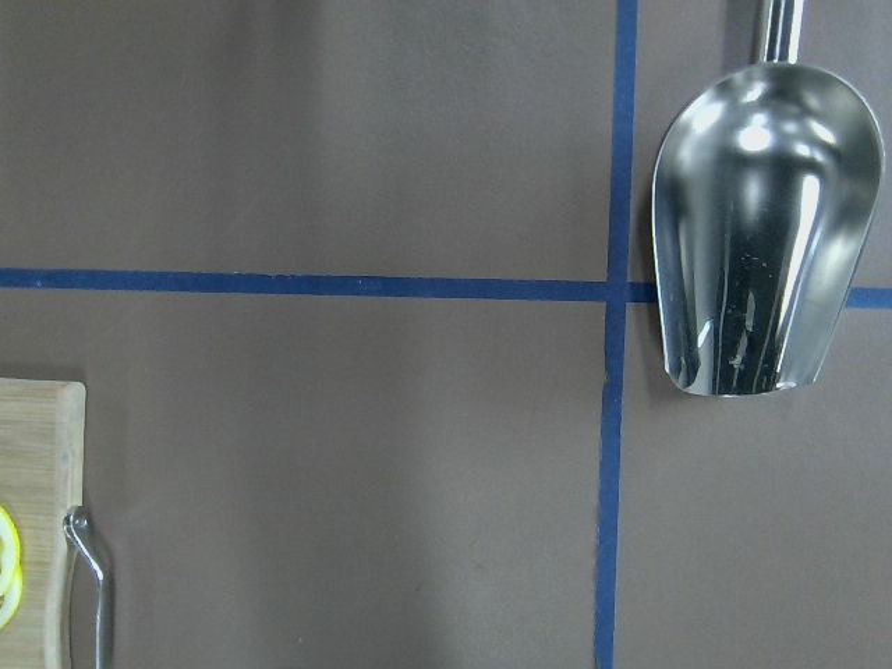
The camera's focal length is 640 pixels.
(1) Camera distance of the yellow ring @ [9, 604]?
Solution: The yellow ring @ [9, 604] sits about 30.5 centimeters away.
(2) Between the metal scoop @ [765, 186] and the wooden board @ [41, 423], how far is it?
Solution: Roughly 35.0 centimeters in a straight line.
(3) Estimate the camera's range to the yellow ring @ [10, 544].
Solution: 30.3 centimeters or so.
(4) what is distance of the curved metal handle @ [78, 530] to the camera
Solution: I'd estimate 31.5 centimeters.
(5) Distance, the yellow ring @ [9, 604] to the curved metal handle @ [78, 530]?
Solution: Approximately 4.4 centimeters.
